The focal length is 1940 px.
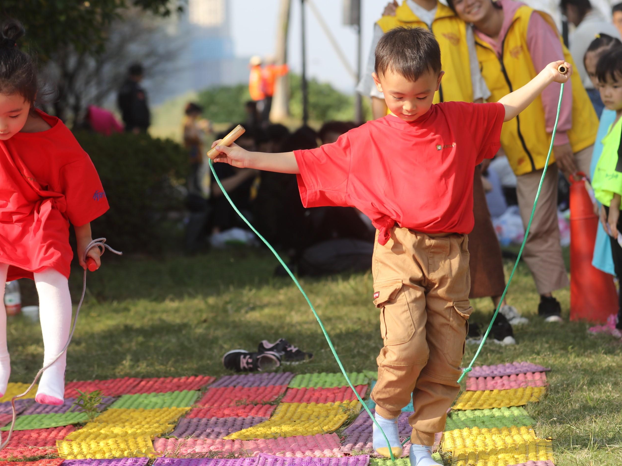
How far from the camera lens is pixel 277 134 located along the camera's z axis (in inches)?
738

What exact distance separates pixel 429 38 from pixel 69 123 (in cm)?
2853

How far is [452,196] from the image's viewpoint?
6.32 meters

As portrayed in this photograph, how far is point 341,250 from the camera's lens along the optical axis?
15.9 m

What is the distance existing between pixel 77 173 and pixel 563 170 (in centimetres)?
461

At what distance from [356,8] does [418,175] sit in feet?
116

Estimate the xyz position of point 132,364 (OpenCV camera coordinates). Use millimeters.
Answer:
(-991, 729, 10785)

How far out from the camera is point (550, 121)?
35.5 ft

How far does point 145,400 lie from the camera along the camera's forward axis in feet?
29.6

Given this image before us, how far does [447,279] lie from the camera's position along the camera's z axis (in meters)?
6.38

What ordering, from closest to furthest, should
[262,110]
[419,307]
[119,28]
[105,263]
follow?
[419,307] → [105,263] → [262,110] → [119,28]

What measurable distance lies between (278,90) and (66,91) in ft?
53.6

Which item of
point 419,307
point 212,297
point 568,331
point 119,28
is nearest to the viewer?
point 419,307

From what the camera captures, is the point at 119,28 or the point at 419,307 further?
the point at 119,28

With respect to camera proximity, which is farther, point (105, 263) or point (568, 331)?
point (105, 263)

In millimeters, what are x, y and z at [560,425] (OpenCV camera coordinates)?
(942, 728, 7289)

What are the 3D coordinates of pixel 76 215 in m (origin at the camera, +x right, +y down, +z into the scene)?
(-0.89, -0.07, 7.34)

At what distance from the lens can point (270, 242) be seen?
17.4 m

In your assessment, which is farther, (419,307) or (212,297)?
(212,297)

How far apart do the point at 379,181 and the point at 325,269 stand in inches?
366

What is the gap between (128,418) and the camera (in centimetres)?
834

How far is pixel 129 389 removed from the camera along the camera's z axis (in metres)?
9.52

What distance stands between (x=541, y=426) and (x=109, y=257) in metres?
12.3
